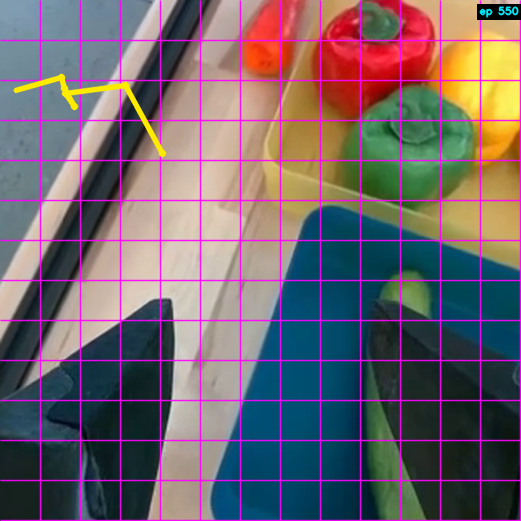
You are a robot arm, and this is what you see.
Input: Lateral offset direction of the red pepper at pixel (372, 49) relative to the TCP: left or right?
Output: Right
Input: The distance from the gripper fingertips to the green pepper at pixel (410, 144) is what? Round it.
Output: 25 cm
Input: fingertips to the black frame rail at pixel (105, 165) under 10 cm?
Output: No
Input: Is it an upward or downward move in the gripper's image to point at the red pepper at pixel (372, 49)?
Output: Up
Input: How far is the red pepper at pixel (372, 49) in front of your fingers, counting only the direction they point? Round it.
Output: 28 cm
